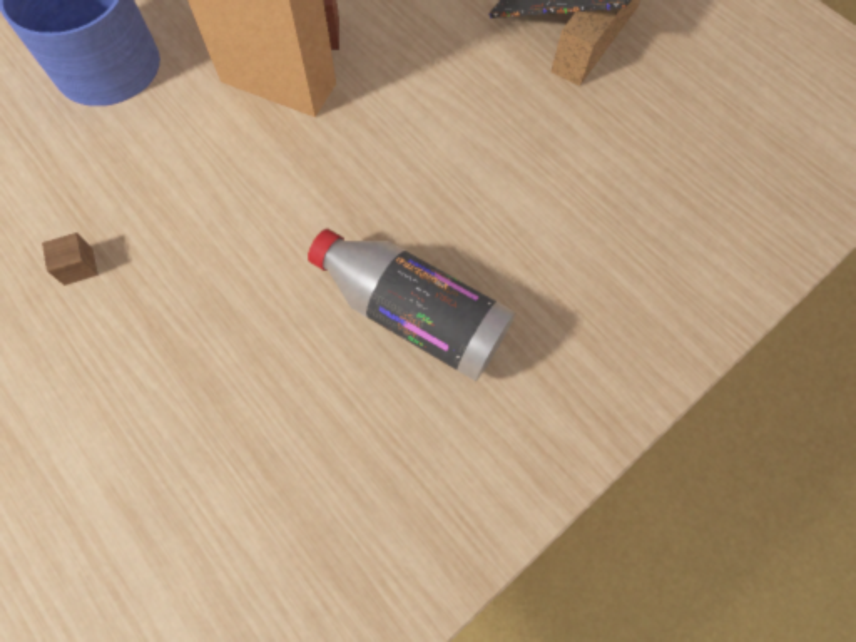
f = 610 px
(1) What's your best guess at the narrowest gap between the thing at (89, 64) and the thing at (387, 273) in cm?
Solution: 24cm
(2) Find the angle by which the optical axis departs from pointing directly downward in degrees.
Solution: 22 degrees
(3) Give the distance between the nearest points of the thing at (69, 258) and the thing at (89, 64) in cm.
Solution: 15cm
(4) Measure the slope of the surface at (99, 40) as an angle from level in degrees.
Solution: 90 degrees
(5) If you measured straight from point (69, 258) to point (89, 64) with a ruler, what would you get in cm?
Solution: 17cm
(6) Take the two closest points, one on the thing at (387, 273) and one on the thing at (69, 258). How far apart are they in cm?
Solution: 17cm
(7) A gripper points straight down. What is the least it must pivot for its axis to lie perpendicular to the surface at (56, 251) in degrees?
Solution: 0 degrees
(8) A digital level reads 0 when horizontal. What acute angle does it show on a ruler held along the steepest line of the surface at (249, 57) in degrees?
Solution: 90 degrees
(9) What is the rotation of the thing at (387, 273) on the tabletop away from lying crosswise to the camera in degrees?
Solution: 32 degrees
